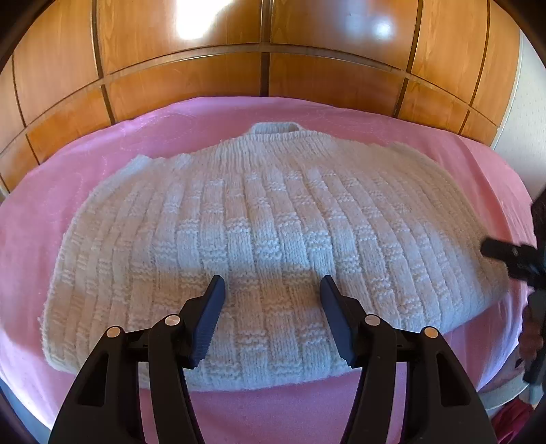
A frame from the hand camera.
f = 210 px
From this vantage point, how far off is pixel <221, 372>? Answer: 10.2 centimetres
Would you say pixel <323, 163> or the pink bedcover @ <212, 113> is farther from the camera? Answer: The pink bedcover @ <212, 113>
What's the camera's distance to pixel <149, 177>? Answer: 20.2 centimetres
